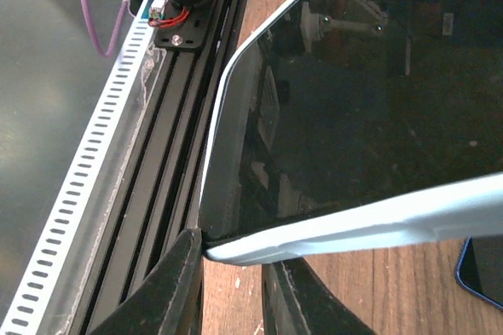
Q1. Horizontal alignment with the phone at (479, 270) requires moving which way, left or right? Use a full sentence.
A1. Horizontally, the phone at (479, 270) is offset from the gripper to the right.

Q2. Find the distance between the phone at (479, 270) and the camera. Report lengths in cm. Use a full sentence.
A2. In this image, the depth of the phone at (479, 270) is roughly 29 cm.

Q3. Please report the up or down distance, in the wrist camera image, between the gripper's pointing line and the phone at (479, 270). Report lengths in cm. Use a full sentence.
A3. The vertical component of the phone at (479, 270)'s offset from the gripper axis, in the wrist image, is 17 cm down.

